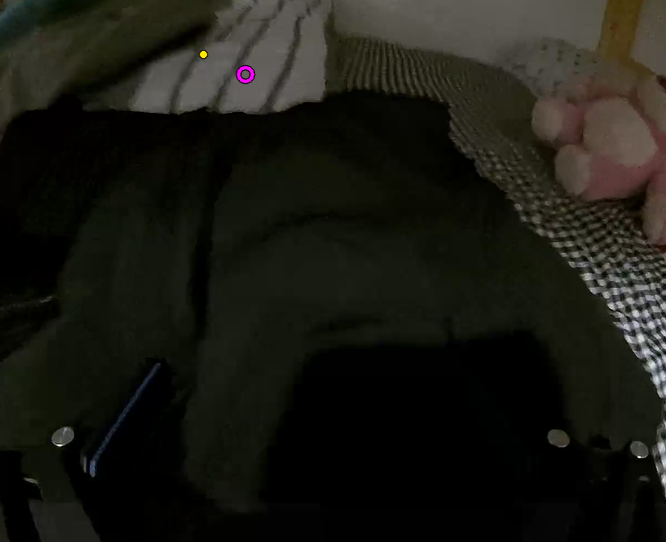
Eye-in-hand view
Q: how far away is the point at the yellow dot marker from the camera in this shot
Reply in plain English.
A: 35.5 centimeters or so.
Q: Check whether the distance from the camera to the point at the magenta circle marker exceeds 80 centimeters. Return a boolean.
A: False
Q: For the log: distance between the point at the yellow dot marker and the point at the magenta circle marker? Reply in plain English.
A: That's roughly 7.6 centimeters.
